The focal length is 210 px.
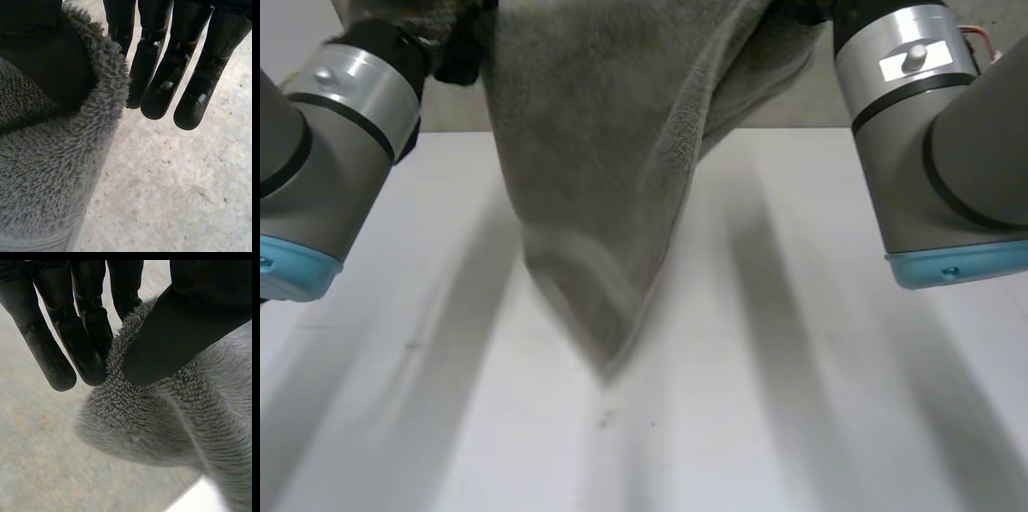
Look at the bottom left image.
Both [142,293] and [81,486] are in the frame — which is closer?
[81,486]

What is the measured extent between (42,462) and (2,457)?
105 mm

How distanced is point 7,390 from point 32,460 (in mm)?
207

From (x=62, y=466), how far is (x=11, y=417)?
0.19 metres

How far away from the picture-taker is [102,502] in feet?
1.85

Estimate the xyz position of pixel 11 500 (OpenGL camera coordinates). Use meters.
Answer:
(-0.295, -0.295, -0.511)

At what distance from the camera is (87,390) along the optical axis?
2.002 feet

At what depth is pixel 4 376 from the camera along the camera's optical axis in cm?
56.1

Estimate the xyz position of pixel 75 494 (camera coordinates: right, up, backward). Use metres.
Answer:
(-0.138, -0.296, -0.550)

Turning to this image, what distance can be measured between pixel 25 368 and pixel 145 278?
1.674 ft

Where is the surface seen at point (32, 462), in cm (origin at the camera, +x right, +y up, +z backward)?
(-25.2, -20.6, -53.9)

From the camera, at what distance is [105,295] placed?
68.8cm

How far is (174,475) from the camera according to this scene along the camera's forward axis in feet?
2.05

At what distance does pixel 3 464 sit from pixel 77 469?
0.19 m

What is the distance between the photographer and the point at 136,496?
58.8 centimetres

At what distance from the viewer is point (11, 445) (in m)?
0.54

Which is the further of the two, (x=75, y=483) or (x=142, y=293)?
(x=142, y=293)

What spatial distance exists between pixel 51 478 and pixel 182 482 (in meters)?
0.39

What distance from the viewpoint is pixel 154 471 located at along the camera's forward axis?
0.61 metres

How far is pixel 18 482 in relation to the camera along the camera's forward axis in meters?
0.52
